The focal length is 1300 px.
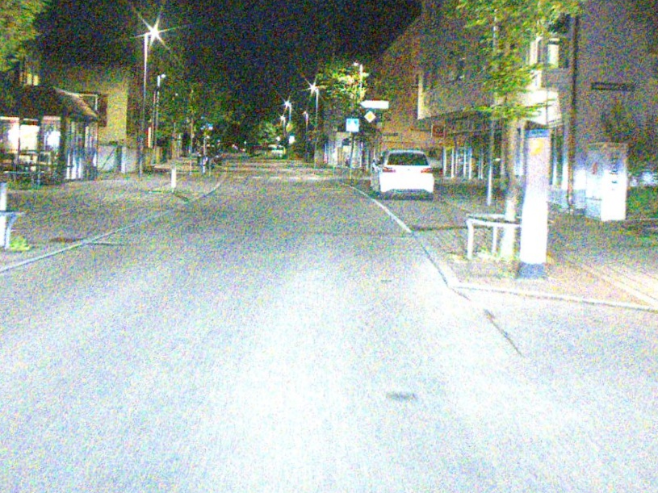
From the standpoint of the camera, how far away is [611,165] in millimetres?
28303

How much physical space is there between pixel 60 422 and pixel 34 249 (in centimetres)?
1184

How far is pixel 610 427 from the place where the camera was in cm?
771

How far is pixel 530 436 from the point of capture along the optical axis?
7350 millimetres

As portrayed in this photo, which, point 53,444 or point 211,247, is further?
point 211,247

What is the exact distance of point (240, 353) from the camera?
10.4 metres

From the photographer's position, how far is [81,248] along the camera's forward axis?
813 inches

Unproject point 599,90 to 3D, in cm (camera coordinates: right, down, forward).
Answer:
(645, -354, 3089)

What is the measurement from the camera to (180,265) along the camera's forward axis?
17679 mm

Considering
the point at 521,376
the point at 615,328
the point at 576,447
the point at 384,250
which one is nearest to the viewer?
the point at 576,447

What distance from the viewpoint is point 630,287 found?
601 inches

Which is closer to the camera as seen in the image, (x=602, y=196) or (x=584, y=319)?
(x=584, y=319)

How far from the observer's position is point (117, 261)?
59.7 feet

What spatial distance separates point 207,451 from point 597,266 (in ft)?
38.8

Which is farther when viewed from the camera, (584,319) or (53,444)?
(584,319)

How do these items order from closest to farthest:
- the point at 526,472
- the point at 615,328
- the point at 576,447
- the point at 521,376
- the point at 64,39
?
the point at 526,472 → the point at 576,447 → the point at 521,376 → the point at 615,328 → the point at 64,39

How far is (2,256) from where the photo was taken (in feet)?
59.0

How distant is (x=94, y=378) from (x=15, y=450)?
82.8 inches

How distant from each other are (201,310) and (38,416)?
17.4 ft

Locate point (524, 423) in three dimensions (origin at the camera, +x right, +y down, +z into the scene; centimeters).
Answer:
(116, 100, 785)

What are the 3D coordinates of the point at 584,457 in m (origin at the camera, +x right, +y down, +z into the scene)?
(1.35, 1.06, 6.98)

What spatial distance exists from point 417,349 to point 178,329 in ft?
7.38

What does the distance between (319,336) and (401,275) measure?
5.48 m
